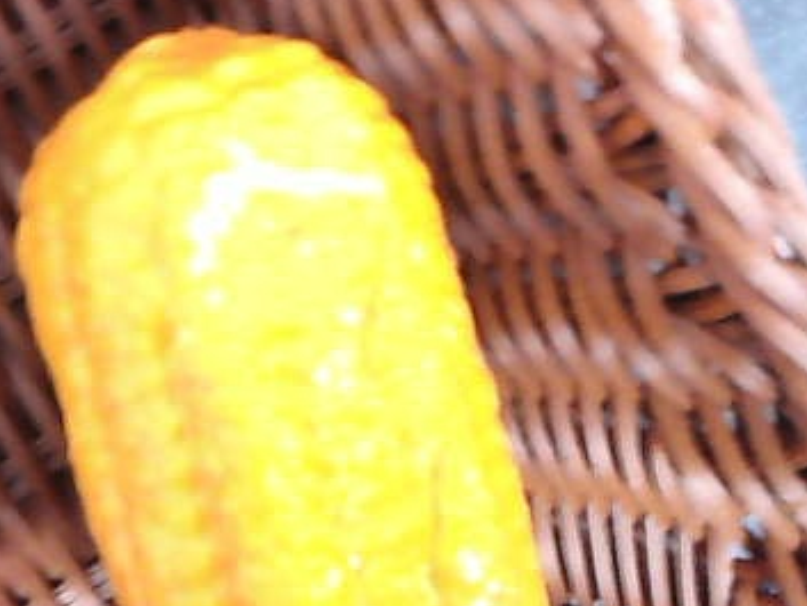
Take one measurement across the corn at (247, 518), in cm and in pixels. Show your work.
True span: about 4.2 cm
Edge pixels: (106, 557), (508, 448)
Span in pixels = sqrt((508 - 106)^2 + (557 - 448)^2) = 417 px
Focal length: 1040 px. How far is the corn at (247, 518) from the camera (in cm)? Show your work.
Depth = focal length * true span / span in pixels = 1040 * 4.2 / 417 = 10.5 cm
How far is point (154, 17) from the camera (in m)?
0.137
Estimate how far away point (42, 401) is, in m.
0.143
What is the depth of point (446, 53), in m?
0.113
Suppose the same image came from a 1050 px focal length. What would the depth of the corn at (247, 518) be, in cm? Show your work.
Depth = focal length * true span / span in pixels = 1050 * 4.2 / 417 = 10.6 cm
